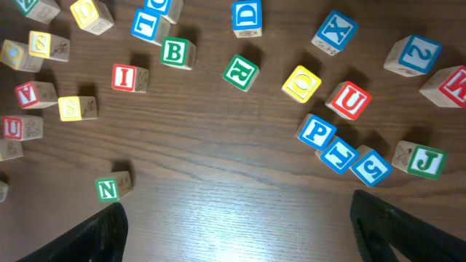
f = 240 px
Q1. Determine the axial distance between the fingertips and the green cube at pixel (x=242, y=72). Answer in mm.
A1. 186 millimeters

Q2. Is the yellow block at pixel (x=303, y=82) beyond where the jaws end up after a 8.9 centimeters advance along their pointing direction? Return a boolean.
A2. True

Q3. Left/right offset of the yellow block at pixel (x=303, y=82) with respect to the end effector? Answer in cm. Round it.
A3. 7 centimeters right

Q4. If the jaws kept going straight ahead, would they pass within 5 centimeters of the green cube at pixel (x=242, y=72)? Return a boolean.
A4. True

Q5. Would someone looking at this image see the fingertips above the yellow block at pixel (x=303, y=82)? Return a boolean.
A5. False

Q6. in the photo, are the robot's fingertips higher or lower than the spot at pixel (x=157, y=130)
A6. Lower

